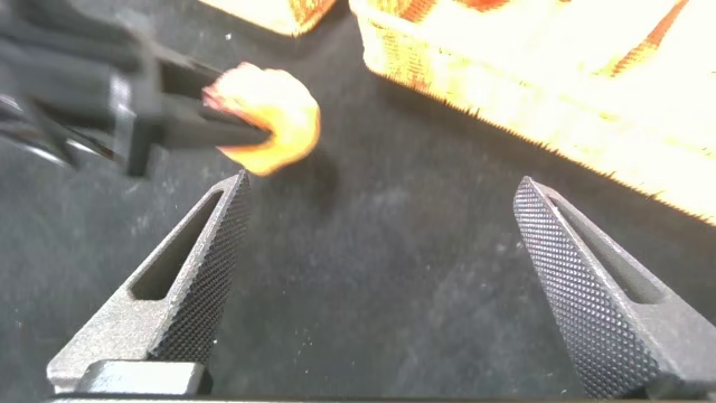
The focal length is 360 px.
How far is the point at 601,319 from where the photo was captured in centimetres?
8.5

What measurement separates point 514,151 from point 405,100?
10.5 centimetres

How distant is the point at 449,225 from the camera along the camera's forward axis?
27.6 cm

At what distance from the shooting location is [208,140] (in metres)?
0.220

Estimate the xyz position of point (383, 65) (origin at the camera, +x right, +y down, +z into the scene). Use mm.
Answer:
(25, -128, 332)

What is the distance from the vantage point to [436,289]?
0.259 metres

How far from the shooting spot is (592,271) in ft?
0.294

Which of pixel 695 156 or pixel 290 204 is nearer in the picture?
pixel 695 156

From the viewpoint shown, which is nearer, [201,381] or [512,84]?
[201,381]

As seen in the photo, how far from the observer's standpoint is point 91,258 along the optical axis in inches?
13.26

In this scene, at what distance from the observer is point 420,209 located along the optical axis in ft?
0.939

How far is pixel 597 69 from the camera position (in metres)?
0.291

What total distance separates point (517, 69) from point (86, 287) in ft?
1.298

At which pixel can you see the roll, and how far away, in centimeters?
(269,118), 24.4 centimeters

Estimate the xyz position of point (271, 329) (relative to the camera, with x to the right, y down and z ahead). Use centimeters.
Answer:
(-6.3, 9.4, 27.3)

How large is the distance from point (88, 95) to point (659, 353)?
24.3 cm

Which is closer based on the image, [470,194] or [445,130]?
[470,194]

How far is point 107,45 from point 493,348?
0.283 metres
